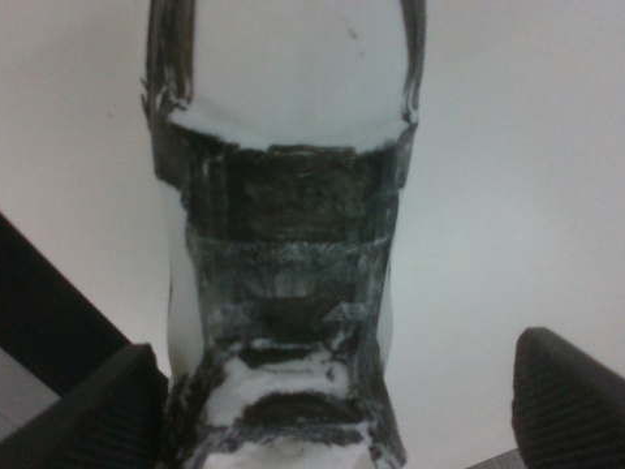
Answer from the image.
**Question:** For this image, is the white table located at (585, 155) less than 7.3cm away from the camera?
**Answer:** No.

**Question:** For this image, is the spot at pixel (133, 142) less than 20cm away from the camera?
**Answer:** Yes.

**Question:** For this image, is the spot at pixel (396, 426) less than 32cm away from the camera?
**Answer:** Yes.

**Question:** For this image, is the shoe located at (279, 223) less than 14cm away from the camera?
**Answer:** Yes.

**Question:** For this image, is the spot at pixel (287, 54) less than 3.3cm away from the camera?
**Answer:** No.

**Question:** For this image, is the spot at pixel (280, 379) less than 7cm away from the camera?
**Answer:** No.

